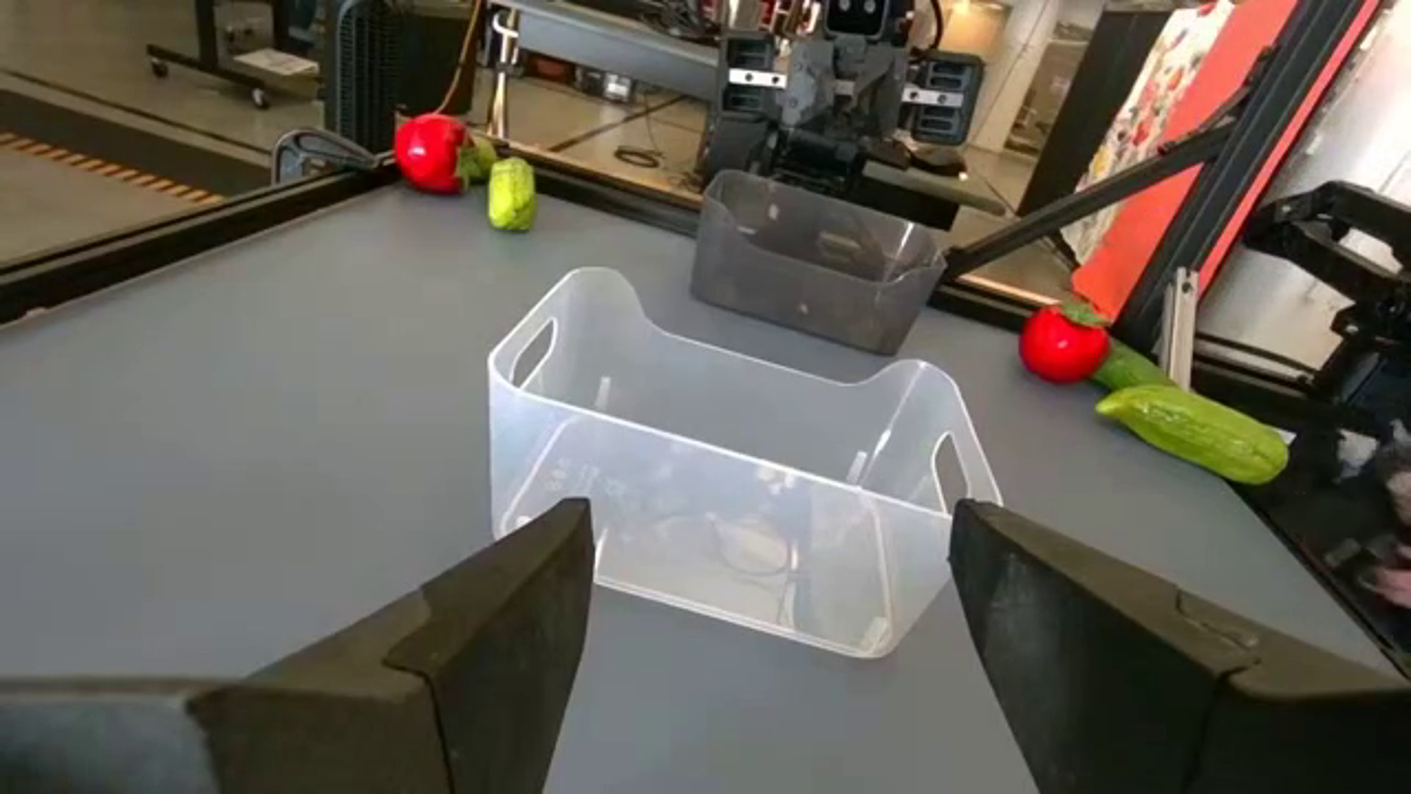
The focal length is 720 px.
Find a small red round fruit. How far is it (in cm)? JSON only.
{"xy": [1065, 345], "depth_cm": 60.0}
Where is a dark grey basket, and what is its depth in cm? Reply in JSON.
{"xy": [796, 263], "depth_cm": 53.9}
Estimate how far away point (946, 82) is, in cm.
51.2
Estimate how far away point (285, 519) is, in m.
0.284
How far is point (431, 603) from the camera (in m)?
0.071
